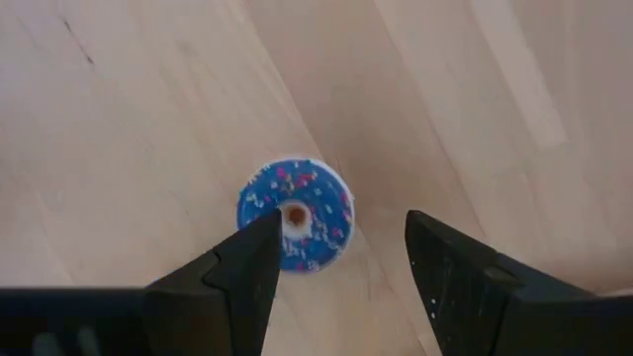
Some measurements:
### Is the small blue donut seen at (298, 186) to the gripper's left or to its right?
left

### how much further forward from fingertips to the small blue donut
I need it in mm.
18 mm

